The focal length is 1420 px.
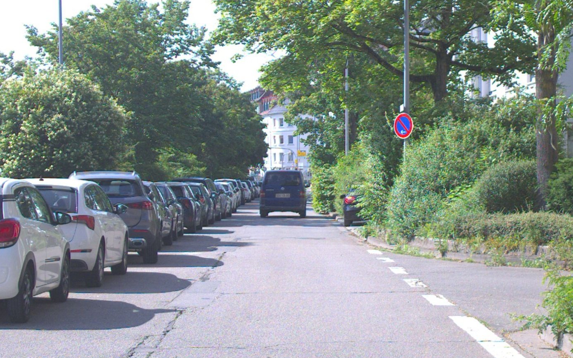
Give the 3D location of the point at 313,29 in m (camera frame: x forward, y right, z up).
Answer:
(35.12, 0.67, 3.67)

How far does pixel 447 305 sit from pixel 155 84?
35317 millimetres

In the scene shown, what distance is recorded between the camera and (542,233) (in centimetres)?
2497

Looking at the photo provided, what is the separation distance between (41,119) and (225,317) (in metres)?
18.5

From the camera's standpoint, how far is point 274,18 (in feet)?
118

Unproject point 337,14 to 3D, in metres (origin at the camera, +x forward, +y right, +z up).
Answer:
(36.19, 1.31, 4.15)

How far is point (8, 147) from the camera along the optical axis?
33459 mm

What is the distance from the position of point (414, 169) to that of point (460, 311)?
1618cm

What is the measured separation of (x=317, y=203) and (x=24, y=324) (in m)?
42.8

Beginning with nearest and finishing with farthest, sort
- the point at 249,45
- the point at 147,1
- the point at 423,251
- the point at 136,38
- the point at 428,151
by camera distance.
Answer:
the point at 423,251
the point at 428,151
the point at 249,45
the point at 136,38
the point at 147,1

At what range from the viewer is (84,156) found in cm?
3262

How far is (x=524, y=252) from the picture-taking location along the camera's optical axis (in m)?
25.5

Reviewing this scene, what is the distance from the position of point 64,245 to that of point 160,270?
7.24 metres

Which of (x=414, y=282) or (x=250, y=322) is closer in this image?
(x=250, y=322)

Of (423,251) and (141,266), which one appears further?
(423,251)

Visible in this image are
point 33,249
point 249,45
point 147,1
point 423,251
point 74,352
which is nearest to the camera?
point 74,352

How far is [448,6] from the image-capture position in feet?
123

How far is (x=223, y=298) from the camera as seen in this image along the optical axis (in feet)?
59.1

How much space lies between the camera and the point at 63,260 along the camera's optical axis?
1582 centimetres

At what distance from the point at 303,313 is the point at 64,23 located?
3596cm

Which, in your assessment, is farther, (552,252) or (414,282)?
(552,252)

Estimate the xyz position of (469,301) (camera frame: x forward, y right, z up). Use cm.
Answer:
(1748, 226, -150)

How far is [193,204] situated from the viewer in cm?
3680
